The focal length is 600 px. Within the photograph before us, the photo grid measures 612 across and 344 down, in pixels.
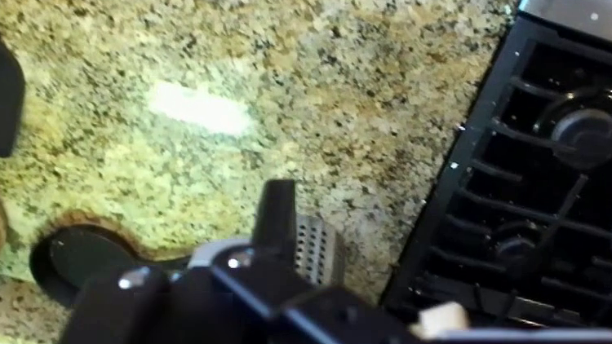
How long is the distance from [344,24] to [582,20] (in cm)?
25.9

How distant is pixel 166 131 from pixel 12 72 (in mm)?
190

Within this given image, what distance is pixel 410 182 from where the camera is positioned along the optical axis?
2.570ft

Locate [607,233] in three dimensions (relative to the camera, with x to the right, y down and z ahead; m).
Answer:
(0.397, 0.081, 0.765)

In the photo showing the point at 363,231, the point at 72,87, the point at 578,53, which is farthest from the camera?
the point at 363,231

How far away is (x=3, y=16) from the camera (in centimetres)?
71.0

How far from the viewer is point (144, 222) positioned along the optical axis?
0.861 metres

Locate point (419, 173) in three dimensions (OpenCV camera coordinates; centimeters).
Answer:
(14.9, 0.1, 77.4)

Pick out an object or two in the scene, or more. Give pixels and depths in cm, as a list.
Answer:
- granite counter (247,24): 68.6 cm

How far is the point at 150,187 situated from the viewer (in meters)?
0.827

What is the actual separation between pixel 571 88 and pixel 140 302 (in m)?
0.703

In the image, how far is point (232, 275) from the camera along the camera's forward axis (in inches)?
4.43

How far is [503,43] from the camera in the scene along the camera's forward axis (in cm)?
66.3

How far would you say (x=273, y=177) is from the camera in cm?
79.9

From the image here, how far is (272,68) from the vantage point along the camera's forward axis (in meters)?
0.714

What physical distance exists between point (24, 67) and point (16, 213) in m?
0.235

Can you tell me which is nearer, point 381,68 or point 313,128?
point 381,68
